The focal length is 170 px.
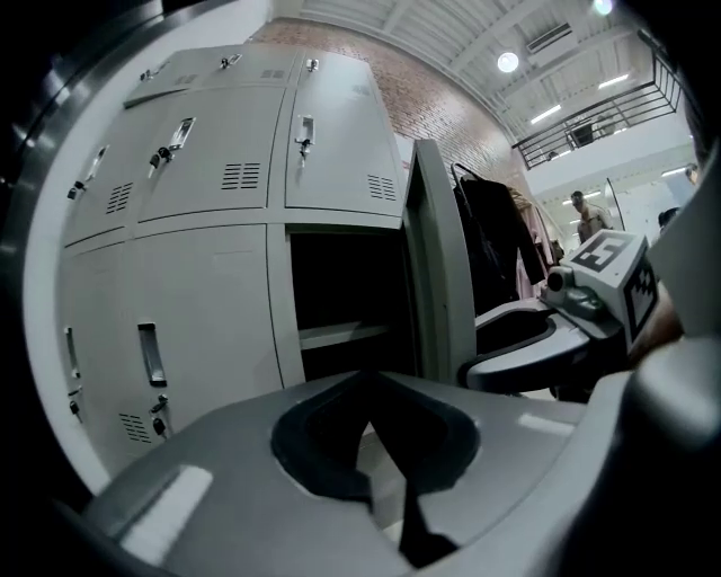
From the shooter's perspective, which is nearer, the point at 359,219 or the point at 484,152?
the point at 359,219

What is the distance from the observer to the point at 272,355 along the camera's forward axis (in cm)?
24.1

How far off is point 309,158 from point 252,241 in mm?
211

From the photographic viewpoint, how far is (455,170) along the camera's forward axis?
34.14 inches

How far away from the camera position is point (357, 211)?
328 millimetres

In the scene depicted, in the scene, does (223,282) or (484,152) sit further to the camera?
(484,152)

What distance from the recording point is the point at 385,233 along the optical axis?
37.4cm

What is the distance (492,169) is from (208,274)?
2.781 metres

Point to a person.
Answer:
(585, 213)

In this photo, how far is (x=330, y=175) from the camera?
12.23 inches

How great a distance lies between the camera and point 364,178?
34.1cm

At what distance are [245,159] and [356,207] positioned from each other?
24.6cm

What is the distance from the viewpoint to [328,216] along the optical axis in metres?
0.302

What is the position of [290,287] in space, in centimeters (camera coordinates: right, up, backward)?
(-11.9, 0.0, -26.5)

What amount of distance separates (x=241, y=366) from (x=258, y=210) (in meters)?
0.261

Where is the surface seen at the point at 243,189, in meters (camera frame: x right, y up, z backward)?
(-0.212, 0.175, -0.242)

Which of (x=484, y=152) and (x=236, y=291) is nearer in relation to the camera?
(x=236, y=291)

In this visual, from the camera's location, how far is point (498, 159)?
5.846 ft
